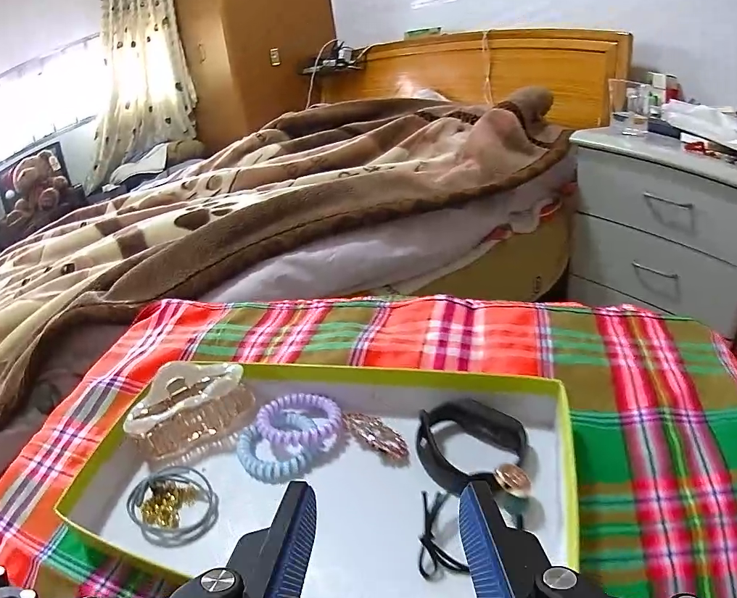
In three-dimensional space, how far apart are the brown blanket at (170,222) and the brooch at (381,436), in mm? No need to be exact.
roughly 783 millimeters

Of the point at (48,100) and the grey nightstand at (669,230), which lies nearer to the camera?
the grey nightstand at (669,230)

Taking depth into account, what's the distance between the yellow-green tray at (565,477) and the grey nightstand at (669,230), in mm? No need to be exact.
roughly 700 millimeters

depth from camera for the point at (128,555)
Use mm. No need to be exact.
roughly 173 millimeters

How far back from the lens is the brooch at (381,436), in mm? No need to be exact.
roughly 254 millimeters

